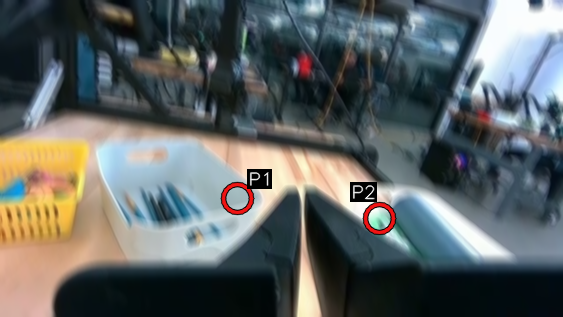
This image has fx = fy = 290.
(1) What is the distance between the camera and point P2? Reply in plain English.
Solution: I'd estimate 15.9 in.
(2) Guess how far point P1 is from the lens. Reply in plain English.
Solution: Its depth is about 15.1 in.
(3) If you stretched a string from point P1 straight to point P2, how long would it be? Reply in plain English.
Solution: Straight line: 7.9 in.
